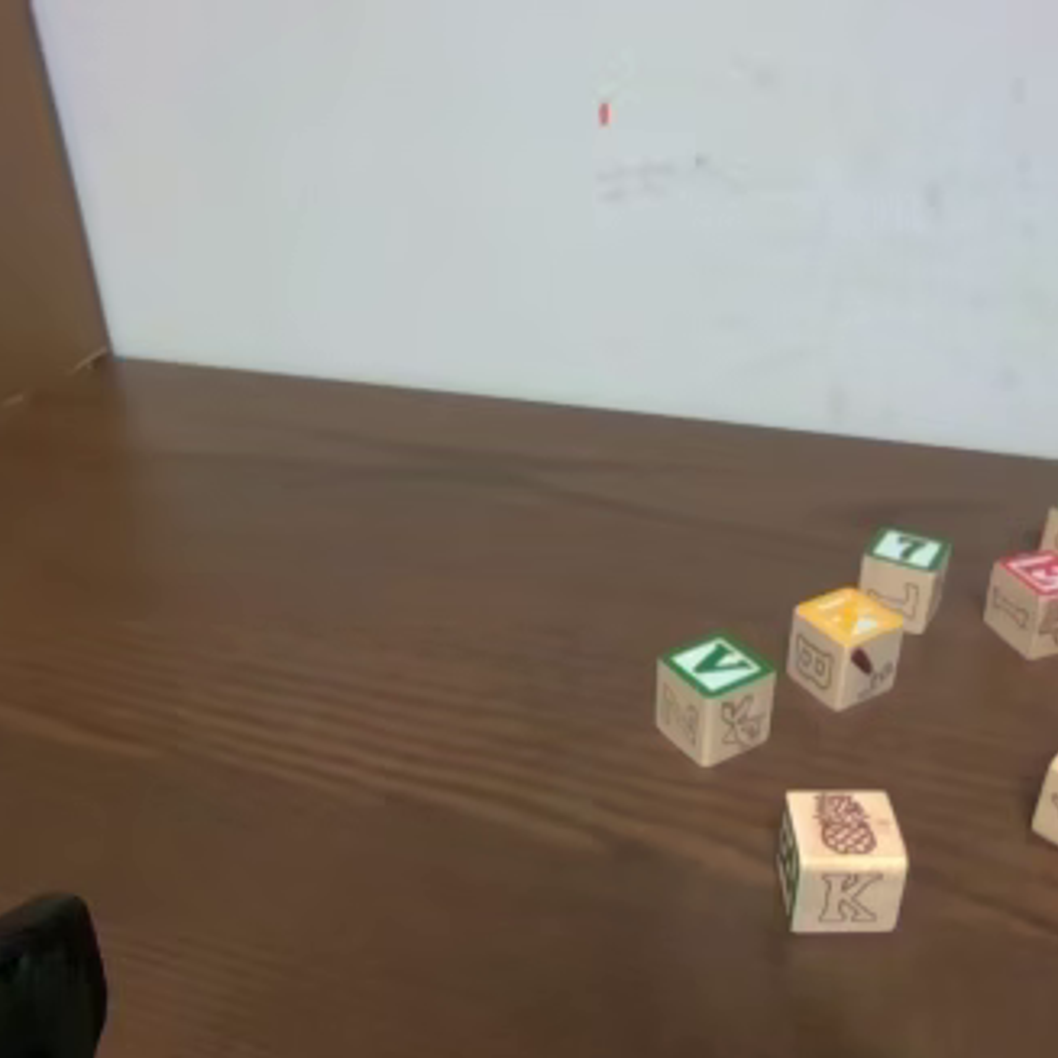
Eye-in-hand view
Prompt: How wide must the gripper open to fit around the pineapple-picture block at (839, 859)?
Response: 1.4 in

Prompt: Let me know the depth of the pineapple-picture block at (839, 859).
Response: 11.3 in

